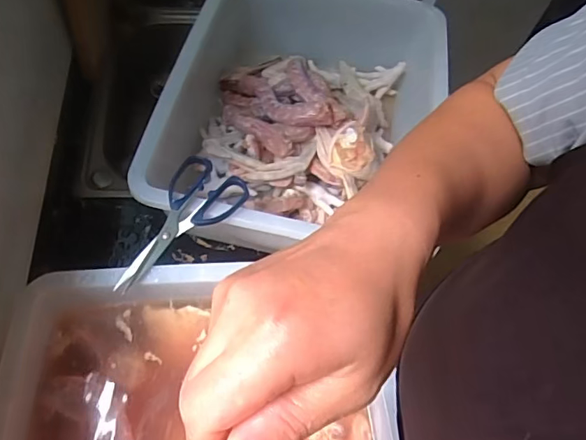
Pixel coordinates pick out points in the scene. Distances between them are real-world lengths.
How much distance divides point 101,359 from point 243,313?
0.396 metres

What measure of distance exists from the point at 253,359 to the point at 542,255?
180 millimetres

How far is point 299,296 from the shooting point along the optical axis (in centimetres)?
19.3

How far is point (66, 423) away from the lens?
48.6 centimetres

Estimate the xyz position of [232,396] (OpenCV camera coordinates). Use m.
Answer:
(-0.022, 0.064, 0.179)

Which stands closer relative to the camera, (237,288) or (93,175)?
(237,288)

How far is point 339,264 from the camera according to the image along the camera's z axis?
0.211 meters

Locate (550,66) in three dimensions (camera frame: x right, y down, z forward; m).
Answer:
(0.154, -0.093, 0.301)

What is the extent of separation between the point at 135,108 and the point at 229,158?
42.3 cm

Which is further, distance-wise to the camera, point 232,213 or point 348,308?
point 232,213

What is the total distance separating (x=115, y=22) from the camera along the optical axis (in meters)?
0.885

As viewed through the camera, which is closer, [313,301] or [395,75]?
[313,301]

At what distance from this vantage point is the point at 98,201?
74.0cm

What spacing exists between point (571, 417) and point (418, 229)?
0.378 ft

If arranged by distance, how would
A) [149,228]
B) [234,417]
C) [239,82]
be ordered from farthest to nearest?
[239,82], [149,228], [234,417]

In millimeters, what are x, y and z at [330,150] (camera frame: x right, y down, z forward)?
(54, -103, 725)

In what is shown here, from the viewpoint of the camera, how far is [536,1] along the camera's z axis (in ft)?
5.108

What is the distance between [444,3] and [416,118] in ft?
2.381

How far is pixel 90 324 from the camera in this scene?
532 mm

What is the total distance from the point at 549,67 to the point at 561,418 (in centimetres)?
19.6

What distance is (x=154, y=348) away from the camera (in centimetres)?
53.9

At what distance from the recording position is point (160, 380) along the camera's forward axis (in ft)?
1.719

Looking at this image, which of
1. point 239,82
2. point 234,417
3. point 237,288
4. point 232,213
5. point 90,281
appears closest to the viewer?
point 234,417
